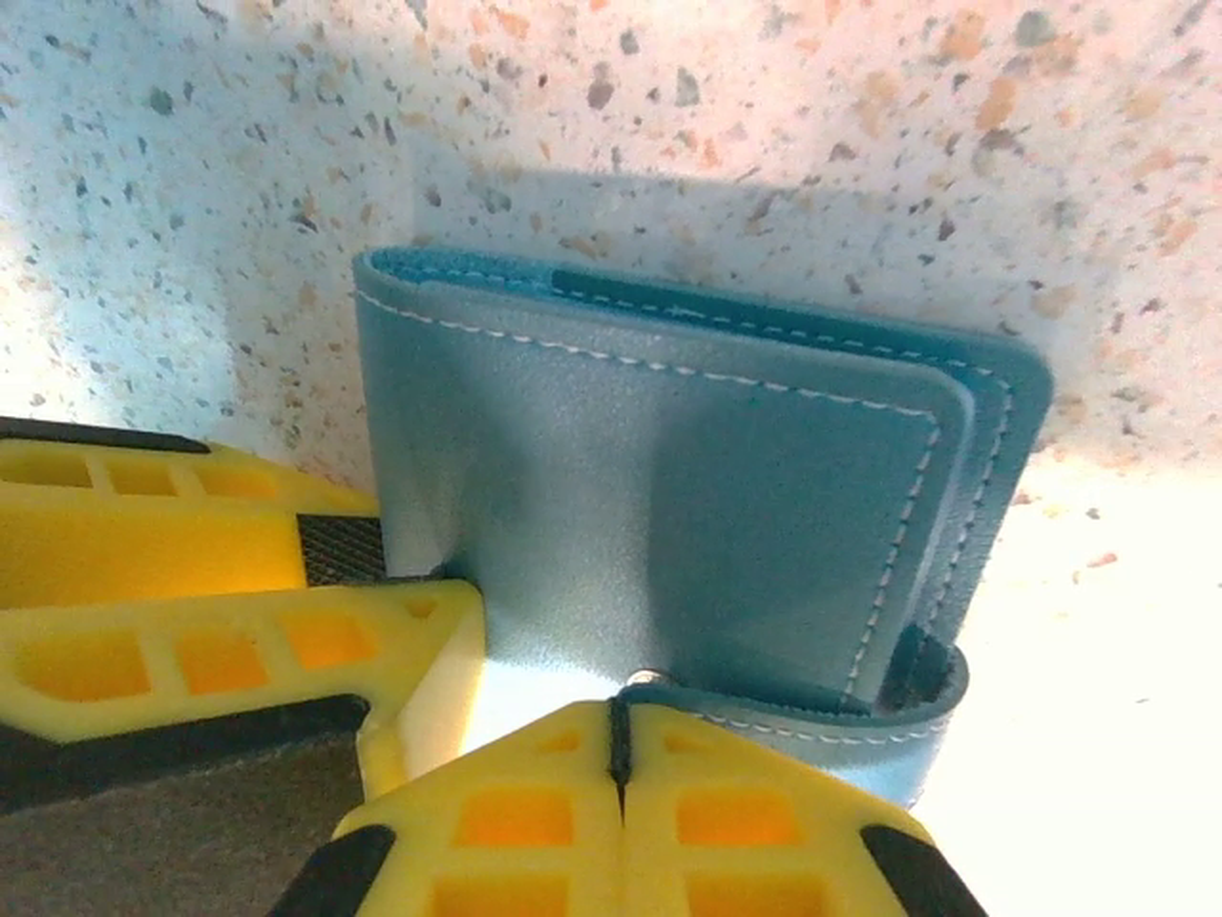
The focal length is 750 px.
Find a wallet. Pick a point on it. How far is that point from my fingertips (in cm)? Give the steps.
Where the fingertips would meet: pixel (624, 744), depth ≈ 9.3 cm
Wallet: pixel (722, 505), depth ≈ 8.5 cm
Forward = object depth - fingertip depth = 8.5 - 9.3 = -0.8 cm
Right of the fingertips ≈ 1.1 cm
Down from the fingertips ≈ -3.0 cm
Straight-line distance = √(forward² + right² + down²) = √((-0.8)² + 1.1² + (-3.0)²) = 3.3 cm
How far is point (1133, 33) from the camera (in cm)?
6.7
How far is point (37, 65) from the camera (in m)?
0.104
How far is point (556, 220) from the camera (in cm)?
9.1
